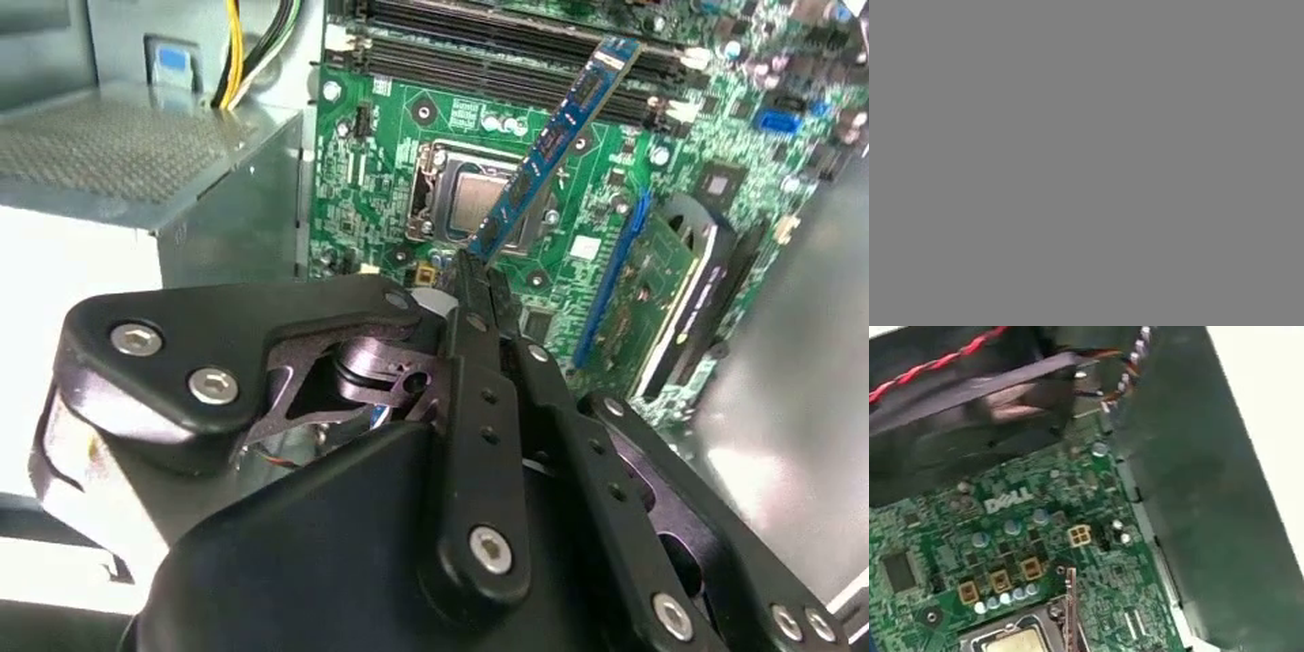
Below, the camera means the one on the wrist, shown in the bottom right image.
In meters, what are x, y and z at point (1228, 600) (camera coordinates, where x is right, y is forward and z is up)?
(0.059, 0.219, -0.047)

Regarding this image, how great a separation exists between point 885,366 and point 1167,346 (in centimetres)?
9.9

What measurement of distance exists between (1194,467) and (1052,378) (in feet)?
0.249

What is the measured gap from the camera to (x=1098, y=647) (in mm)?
281

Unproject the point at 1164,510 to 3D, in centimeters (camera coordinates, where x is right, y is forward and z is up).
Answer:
(3.9, 26.8, -1.1)

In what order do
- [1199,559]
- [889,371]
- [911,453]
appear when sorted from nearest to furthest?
[889,371] < [911,453] < [1199,559]

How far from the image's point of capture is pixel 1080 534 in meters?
0.283

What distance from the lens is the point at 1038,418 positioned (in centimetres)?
21.2

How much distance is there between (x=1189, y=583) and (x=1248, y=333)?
5.58 inches

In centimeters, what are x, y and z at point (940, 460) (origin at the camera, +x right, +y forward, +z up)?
(-5.7, 20.0, 1.1)

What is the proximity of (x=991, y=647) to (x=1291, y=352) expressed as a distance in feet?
0.648

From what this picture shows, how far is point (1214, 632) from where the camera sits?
25.5 centimetres

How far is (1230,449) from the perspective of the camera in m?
0.171

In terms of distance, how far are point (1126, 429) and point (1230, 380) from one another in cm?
12.8

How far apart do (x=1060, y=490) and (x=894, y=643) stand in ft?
0.411

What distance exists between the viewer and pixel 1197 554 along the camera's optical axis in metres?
0.240

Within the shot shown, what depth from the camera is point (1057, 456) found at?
0.296 metres

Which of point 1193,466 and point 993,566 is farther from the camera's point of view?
point 993,566

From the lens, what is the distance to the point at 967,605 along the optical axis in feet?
0.910

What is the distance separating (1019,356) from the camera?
155 millimetres

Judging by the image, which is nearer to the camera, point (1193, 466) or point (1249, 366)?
point (1249, 366)

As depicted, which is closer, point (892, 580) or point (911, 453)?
point (911, 453)

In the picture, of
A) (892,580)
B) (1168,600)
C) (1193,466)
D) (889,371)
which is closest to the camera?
(889,371)
